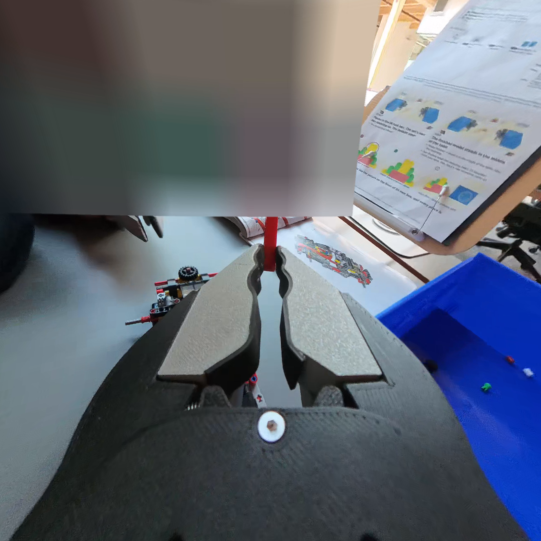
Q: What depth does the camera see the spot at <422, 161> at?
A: Approx. 419 mm.
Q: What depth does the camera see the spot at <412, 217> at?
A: Approx. 411 mm.
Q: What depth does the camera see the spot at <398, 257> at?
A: Approx. 465 mm.
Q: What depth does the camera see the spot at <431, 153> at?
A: Approx. 412 mm.
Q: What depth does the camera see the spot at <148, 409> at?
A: Approx. 56 mm.
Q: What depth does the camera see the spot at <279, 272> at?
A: Approx. 127 mm.
